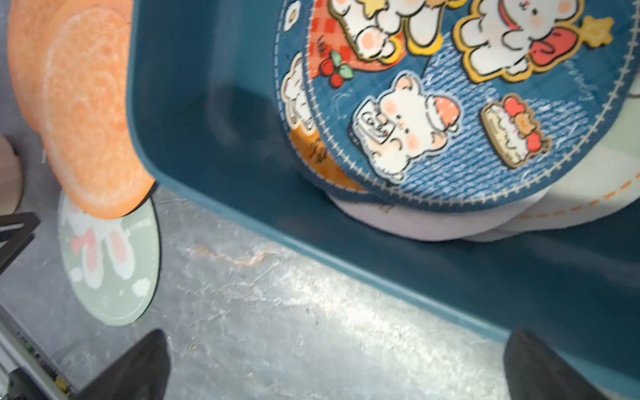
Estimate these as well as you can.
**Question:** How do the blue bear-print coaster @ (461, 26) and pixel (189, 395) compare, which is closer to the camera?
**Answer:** The blue bear-print coaster @ (461, 26)

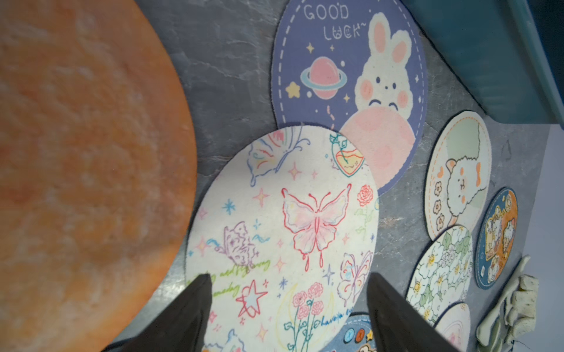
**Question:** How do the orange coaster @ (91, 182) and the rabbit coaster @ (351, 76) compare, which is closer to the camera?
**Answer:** The orange coaster

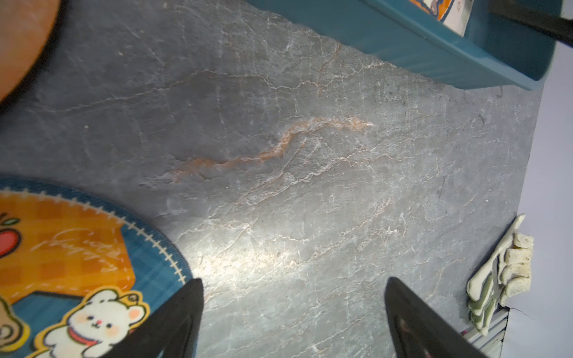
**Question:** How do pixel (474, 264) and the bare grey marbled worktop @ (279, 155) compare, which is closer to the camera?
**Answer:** The bare grey marbled worktop @ (279, 155)

